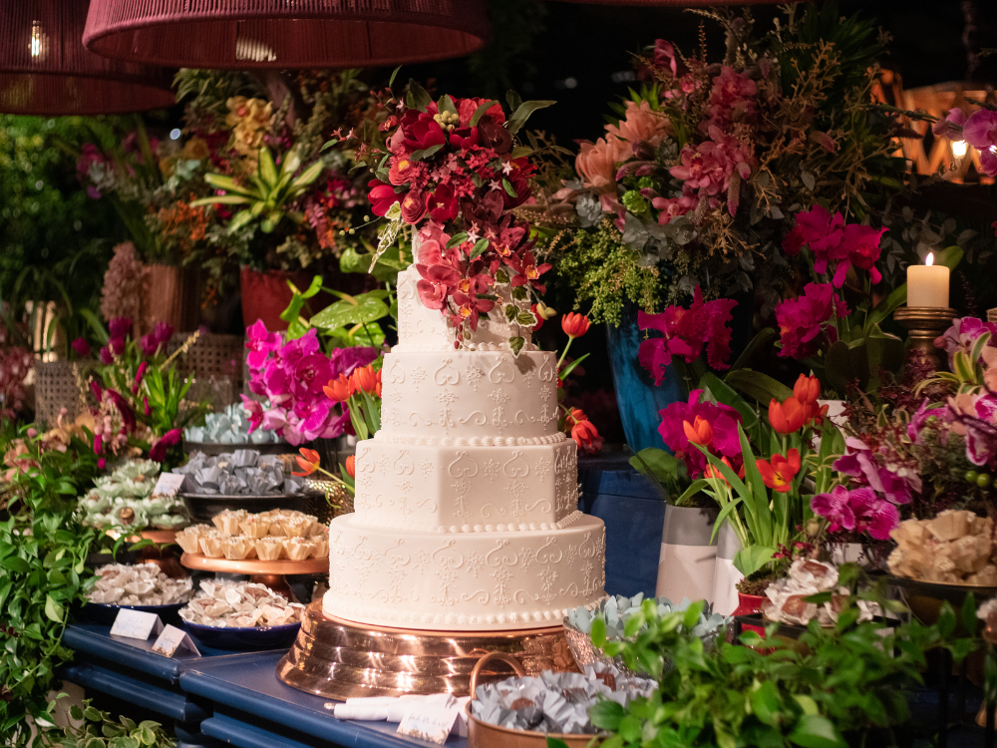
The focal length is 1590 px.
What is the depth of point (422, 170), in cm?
197.5
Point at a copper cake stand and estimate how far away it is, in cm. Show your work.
Position in the image: (409, 657)
Edge pixels: (277, 663), (570, 654)
Size in pixels = sqrt((570 - 277)^2 + (663 - 654)^2) = 293 px
Real size ≈ 36.2 cm
Depth = focal length * real size / size in pixels = 1590 * 36.2 / 293 = 196.4 cm
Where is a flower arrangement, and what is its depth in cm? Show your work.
Position in the image: (457, 201)
Edge pixels: (413, 82), (516, 353)
Size in pixels = sqrt((516 - 413)^2 + (353 - 82)^2) = 290 px
Real size ≈ 36.4 cm
Depth = focal length * real size / size in pixels = 1590 * 36.4 / 290 = 199.6 cm
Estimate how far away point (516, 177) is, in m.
2.00
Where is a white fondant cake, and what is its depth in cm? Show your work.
Position in the image: (465, 489)
Edge pixels: (414, 267), (468, 629)
Size in pixels = sqrt((468 - 414)^2 + (629 - 267)^2) = 366 px
Real size ≈ 46.5 cm
Depth = focal length * real size / size in pixels = 1590 * 46.5 / 366 = 202.0 cm
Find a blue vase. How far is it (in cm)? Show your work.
Position in the image: (638, 385)
Edge pixels: (624, 307), (651, 446)
Size in pixels = sqrt((651 - 624)^2 + (446 - 307)^2) = 142 px
Real size ≈ 20.8 cm
Depth = focal length * real size / size in pixels = 1590 * 20.8 / 142 = 232.9 cm
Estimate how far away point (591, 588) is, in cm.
206.3
